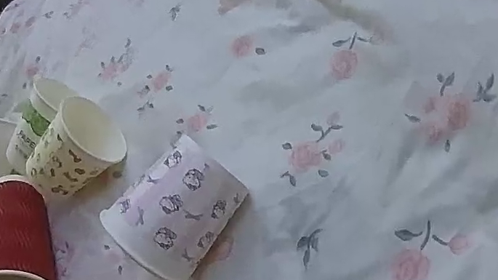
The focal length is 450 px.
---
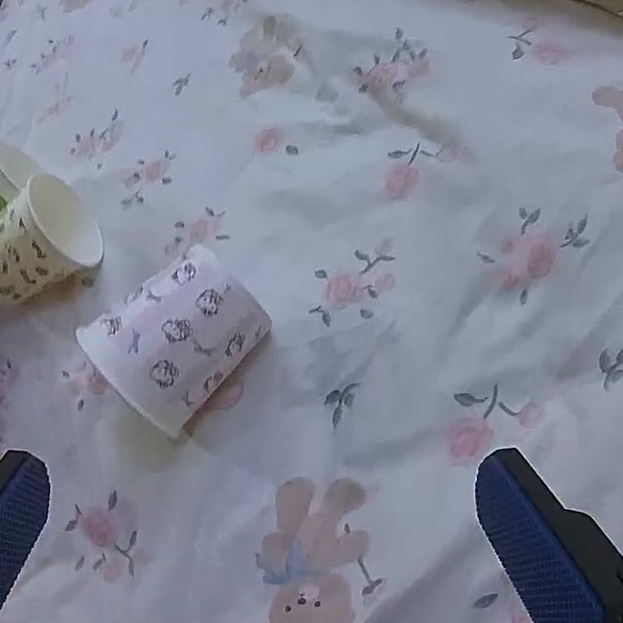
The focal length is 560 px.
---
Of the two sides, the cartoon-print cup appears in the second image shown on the left.
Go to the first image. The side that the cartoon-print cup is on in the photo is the left.
